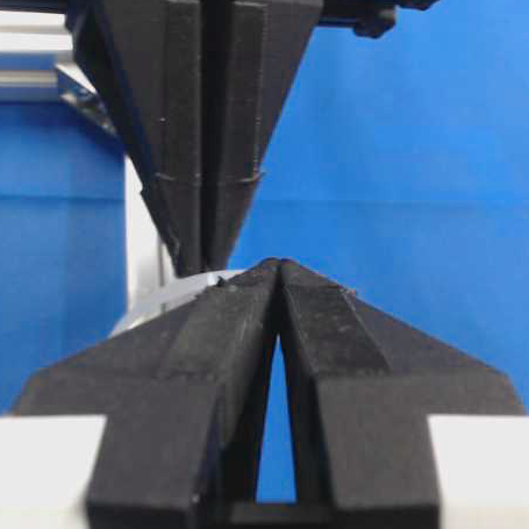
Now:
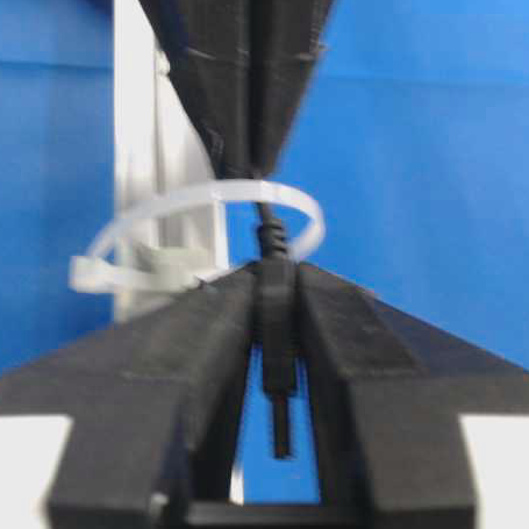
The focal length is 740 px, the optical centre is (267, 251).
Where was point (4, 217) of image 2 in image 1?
[28, 321]
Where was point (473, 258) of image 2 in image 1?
hidden
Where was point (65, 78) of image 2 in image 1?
[79, 207]
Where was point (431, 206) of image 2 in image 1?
[389, 303]
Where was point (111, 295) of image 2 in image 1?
hidden
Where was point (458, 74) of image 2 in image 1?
[408, 196]
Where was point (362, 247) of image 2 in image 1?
hidden
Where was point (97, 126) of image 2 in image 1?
[106, 245]
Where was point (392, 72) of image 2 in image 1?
[352, 196]
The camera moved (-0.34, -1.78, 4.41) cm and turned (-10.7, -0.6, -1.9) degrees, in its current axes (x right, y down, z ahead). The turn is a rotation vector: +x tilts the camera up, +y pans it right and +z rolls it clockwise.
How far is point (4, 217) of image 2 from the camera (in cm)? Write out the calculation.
Match in image 1: (28, 321)
Lens distortion: small
Without the rotation = (28, 321) rotated by (10.7, 0.6, 1.9) degrees = (36, 175)
Parallax in y = 175 - 217 = -42 px
Pixels from centre = 175 - 251 = -76 px
Depth = (focal length · move down - pixels from centre · move ahead) / parallax = (740 · (-1.78) - (-76) · 4.41) / (-42) = (-1317.2 - (-335.16)) / (-42) = -982.04 / (-42) = 23.4 cm
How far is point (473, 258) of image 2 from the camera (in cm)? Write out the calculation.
Match in image 1: hidden, so can't triangulate
Depth ≈ 24.6 cm
